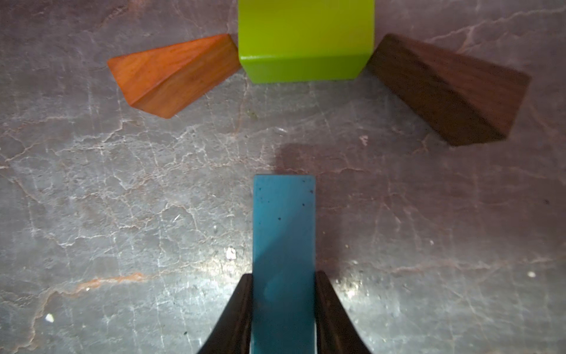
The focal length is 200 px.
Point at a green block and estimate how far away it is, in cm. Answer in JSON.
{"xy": [306, 40], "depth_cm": 8.9}
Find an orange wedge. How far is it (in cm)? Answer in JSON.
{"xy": [174, 73], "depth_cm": 9.6}
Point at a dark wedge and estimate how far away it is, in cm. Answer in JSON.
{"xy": [447, 91], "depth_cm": 8.8}
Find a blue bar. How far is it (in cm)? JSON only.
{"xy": [283, 227], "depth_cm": 9.1}
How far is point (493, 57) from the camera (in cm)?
10.8
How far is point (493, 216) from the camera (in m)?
0.110
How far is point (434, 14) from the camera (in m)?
0.110
